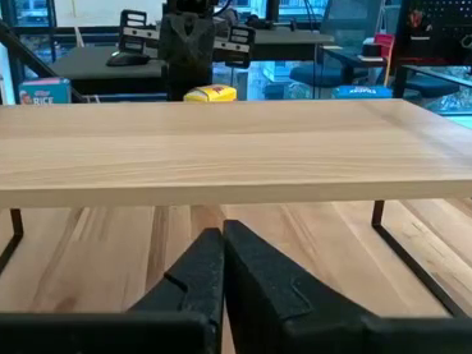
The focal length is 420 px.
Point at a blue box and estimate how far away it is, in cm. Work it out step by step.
Location: (44, 92)
Endpoints: (19, 91), (69, 91)
Apparent size = 69 - 19 = 50 px
Actual size ≈ 7.6 cm
Distance from the camera = focal length × actual size / apparent size = 420 × 7.6 / 50 = 63.8 cm
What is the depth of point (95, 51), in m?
1.425
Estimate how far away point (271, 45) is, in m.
1.119
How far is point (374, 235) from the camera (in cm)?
45.5
